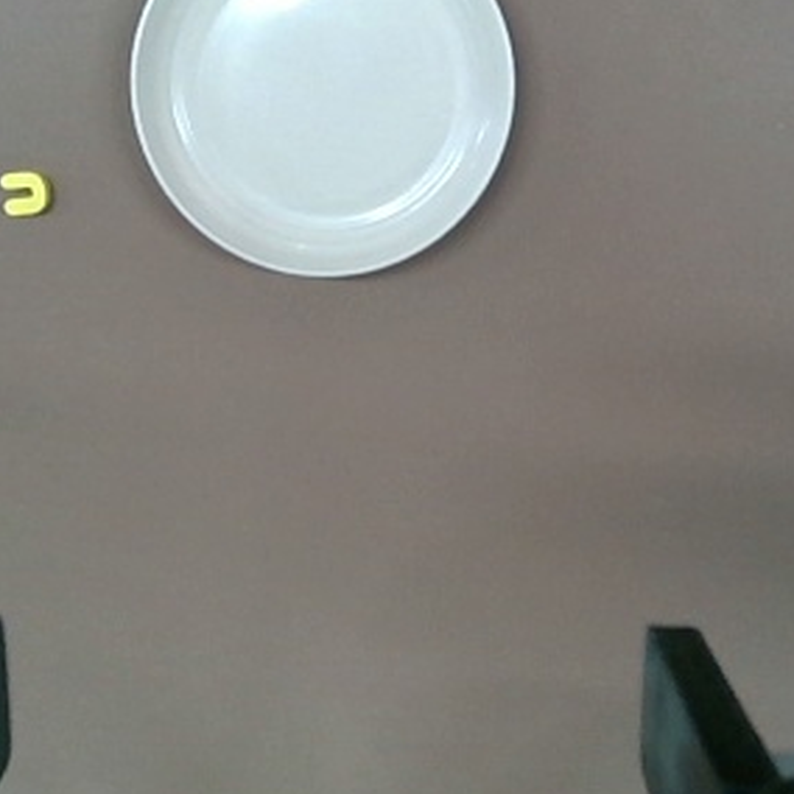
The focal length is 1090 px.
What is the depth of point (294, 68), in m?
0.58
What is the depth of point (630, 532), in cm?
62.5
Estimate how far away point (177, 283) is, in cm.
60.7
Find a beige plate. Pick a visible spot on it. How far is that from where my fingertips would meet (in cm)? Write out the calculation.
Where the fingertips would meet: pixel (335, 650), depth ≈ 16.4 cm
Beige plate: pixel (325, 82), depth ≈ 57.9 cm
Forward = object depth - fingertip depth = 57.9 - 16.4 = 41.5 cm
Right of the fingertips ≈ -3.3 cm
Down from the fingertips ≈ -15.3 cm
Straight-line distance = sqrt(forward^2 + right^2 + down^2) = sqrt(41.5^2 + (-3.3)^2 + (-15.3)^2) = 44.4 cm
